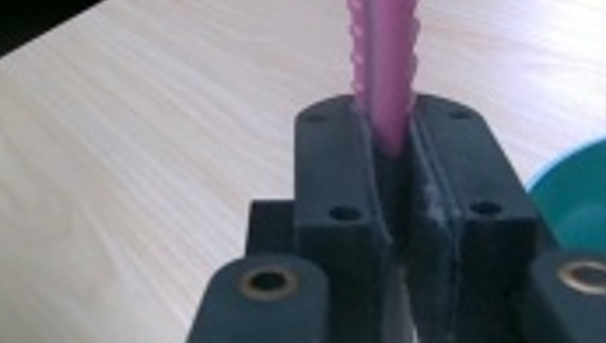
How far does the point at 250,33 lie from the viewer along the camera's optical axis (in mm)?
516

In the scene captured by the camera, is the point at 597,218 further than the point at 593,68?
No

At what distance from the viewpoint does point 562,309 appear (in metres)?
0.065

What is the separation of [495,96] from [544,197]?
0.200m

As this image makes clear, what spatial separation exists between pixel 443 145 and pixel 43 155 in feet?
1.357

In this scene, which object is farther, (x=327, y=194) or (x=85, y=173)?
(x=85, y=173)

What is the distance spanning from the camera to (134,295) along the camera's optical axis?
1.163 ft

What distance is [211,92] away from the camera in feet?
1.550

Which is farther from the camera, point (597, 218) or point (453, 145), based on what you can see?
point (597, 218)

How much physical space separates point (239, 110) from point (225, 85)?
0.103 ft

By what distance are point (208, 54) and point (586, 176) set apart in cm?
34.0

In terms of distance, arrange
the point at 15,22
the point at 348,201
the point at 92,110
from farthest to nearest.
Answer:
the point at 15,22, the point at 92,110, the point at 348,201

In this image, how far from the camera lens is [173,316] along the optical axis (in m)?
0.338

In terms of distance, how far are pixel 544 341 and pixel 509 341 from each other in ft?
0.039

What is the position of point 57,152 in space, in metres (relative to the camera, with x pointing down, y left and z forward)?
(-0.012, 0.149, 0.465)

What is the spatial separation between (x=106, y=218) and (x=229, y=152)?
0.073 meters

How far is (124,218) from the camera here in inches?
15.73

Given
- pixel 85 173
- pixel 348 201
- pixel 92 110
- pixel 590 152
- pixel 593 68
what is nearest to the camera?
pixel 348 201

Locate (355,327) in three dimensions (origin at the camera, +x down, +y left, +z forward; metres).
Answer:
(0.016, -0.005, 0.080)

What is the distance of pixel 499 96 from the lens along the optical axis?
15.57 inches

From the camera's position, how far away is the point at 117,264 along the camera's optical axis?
37.4 cm

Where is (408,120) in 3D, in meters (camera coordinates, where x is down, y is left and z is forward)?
(-0.007, -0.014, 0.101)

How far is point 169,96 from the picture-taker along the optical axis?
1.574ft
